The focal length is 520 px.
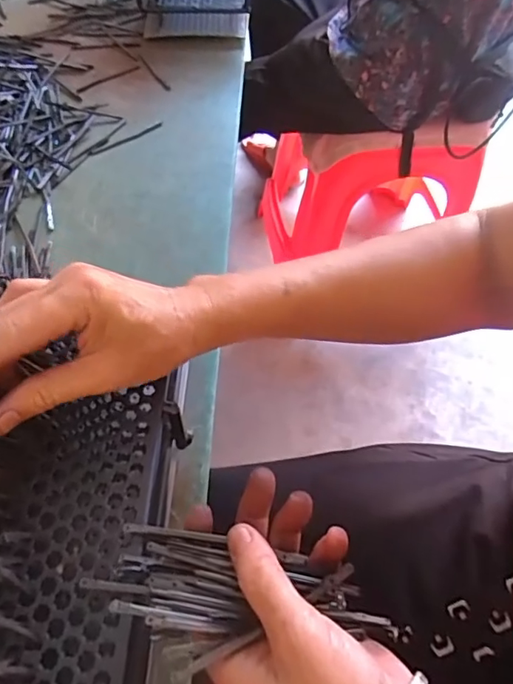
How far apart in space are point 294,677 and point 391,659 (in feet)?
0.184

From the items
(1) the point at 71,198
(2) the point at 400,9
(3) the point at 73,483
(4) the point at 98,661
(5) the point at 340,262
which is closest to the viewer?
(4) the point at 98,661

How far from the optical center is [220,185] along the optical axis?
54.6cm

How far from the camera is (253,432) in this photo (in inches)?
39.74

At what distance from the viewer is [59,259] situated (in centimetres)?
47.8

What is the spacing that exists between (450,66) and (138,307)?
2.216 ft

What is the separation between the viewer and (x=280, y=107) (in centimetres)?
79.8

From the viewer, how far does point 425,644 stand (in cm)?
37.4

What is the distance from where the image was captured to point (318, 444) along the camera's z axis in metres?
1.037

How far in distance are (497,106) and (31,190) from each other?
2.313 feet

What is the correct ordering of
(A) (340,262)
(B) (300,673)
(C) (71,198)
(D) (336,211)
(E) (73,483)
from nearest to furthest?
(B) (300,673), (E) (73,483), (A) (340,262), (C) (71,198), (D) (336,211)

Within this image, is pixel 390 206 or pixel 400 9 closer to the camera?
pixel 400 9

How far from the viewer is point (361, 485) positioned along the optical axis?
1.436ft

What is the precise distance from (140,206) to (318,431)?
25.80 inches

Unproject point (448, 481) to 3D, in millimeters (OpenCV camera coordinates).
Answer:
(147, 104, 430)

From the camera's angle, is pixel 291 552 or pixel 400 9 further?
pixel 400 9

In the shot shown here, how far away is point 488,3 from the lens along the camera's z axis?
63.7 cm

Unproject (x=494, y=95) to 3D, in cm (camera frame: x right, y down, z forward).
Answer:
(35.6, -37.2, 75.5)

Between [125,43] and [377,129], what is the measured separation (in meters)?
0.407

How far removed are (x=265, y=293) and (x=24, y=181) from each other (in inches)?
14.39

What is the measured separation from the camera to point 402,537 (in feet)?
1.317

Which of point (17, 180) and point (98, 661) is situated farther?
point (17, 180)

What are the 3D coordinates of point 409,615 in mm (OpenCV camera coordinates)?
(100, 179, 383)
